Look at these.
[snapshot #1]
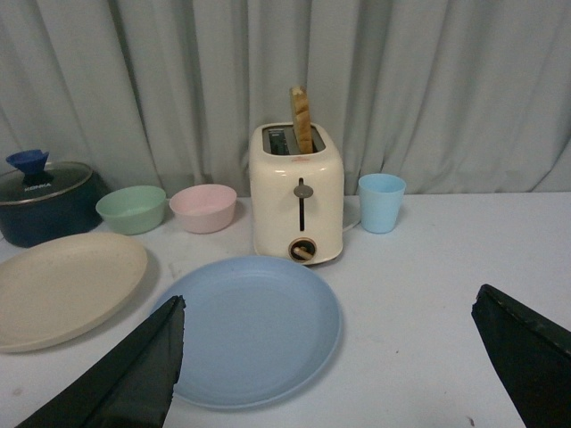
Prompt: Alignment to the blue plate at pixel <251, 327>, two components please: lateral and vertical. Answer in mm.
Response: 50 to the left, 255 down

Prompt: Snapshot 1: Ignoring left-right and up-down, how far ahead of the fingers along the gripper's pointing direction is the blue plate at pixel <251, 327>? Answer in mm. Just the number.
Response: 225

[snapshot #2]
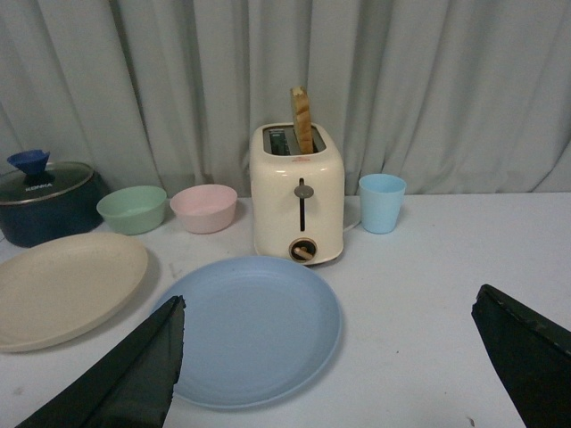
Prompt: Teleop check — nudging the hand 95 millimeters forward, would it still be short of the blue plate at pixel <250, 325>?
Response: Yes.

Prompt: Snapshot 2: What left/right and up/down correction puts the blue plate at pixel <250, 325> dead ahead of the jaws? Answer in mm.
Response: 52 to the left, 256 down

